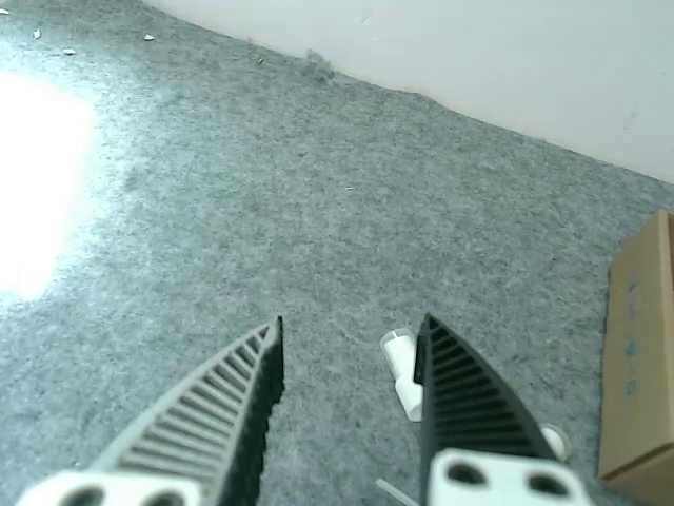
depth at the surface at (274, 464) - 8 inches
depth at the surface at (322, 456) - 8 inches
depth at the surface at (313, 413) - 8 inches
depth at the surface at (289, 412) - 8 inches
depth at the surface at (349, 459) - 8 inches
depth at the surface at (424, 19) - 14 inches
